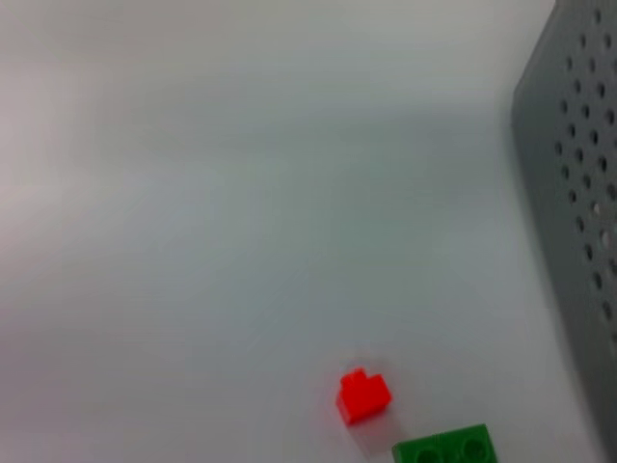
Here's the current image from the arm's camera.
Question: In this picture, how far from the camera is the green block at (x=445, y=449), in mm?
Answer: 193

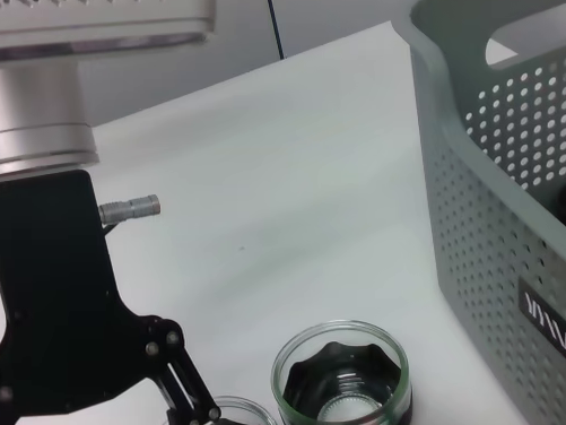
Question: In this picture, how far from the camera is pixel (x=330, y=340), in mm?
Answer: 405

